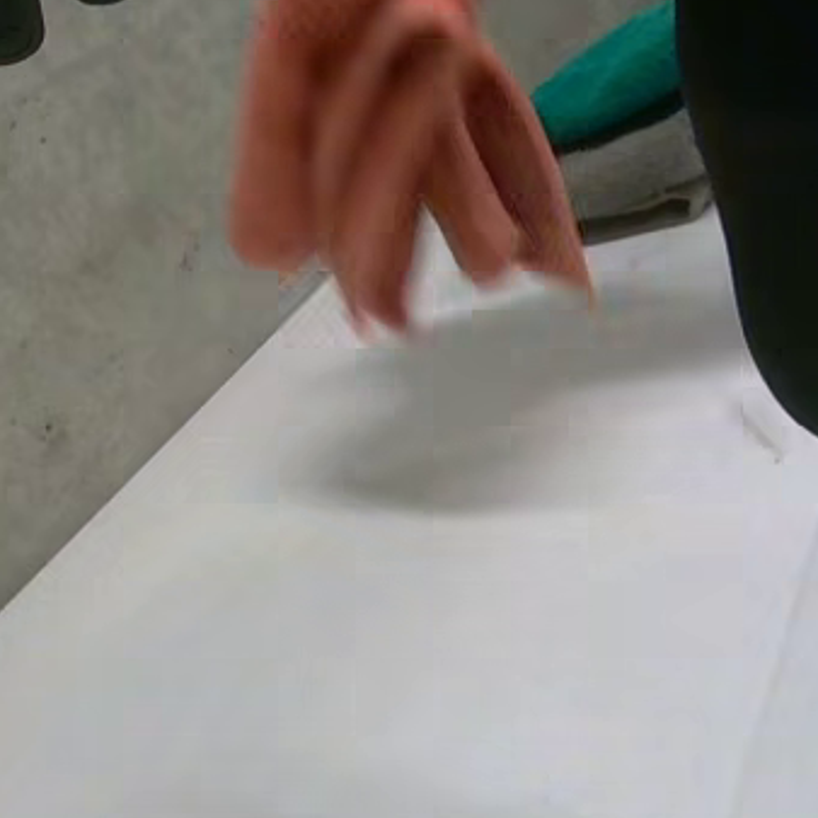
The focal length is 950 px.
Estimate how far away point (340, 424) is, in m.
0.63
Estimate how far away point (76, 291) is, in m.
0.78
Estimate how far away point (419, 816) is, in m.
0.32
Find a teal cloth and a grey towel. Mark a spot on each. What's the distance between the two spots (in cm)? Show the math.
Teal cloth: pixel (625, 73), depth ≈ 60.0 cm
Grey towel: pixel (642, 182), depth ≈ 59.5 cm
Gap in the image plane ≈ 7.1 cm
Depth gap = 60.0 − 59.5 = 0.5 cm
Straight-line distance = √(gap in the image plane² + depth gap²) = √(7.1² + 0.5²) = 7.1 cm
